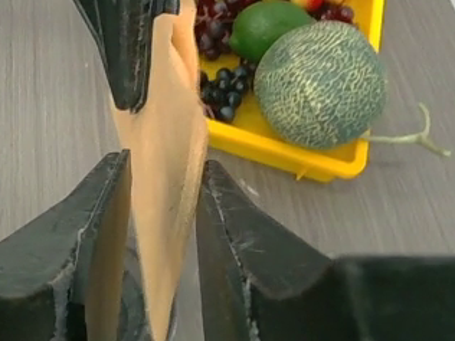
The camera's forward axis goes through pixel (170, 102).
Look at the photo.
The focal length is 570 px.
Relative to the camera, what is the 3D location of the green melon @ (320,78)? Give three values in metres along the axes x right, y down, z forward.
(0.126, -0.021, 0.476)
